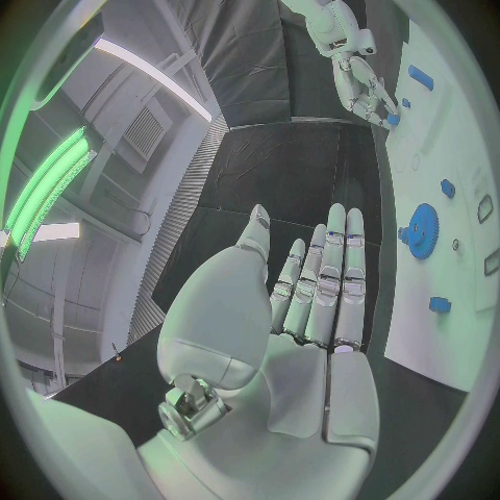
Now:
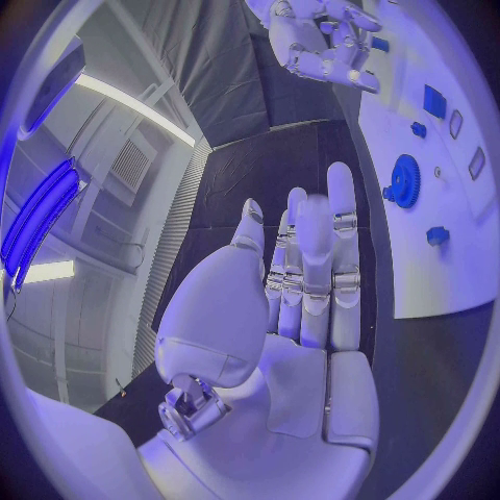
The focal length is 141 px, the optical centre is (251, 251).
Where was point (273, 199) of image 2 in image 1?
[286, 193]
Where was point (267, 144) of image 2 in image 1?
[286, 134]
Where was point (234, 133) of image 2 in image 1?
[254, 117]
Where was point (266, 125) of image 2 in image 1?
[287, 114]
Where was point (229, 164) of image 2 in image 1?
[245, 147]
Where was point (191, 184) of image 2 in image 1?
[204, 161]
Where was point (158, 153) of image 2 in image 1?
[174, 124]
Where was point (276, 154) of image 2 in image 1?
[294, 147]
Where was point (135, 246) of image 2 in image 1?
[143, 214]
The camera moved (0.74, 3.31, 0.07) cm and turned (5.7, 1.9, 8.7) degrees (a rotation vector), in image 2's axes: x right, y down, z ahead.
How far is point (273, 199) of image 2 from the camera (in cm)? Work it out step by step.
Match in image 1: (286, 193)
Lens distortion: too large to triangulate
Depth by eye: about 82.5 cm
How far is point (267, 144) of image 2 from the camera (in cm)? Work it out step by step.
Match in image 1: (286, 134)
Lens distortion: too large to triangulate
Depth by eye: about 100.6 cm
